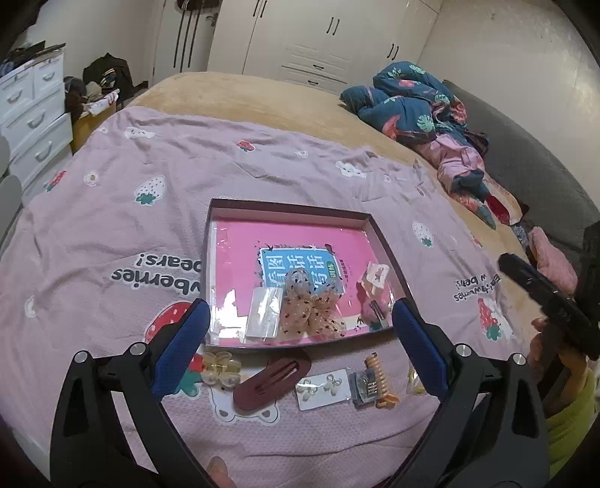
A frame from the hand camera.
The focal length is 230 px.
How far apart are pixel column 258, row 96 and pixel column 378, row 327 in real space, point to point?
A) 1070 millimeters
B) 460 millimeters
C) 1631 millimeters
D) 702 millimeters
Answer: A
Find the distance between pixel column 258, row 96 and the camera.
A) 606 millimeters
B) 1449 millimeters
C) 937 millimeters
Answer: C
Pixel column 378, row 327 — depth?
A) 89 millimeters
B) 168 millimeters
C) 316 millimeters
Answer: C
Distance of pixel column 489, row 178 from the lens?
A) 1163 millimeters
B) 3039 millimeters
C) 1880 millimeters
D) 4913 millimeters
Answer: A
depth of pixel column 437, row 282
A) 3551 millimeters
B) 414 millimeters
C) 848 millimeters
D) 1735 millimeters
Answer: B
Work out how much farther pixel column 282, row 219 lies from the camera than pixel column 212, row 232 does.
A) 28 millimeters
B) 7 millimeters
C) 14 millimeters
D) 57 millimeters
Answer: D
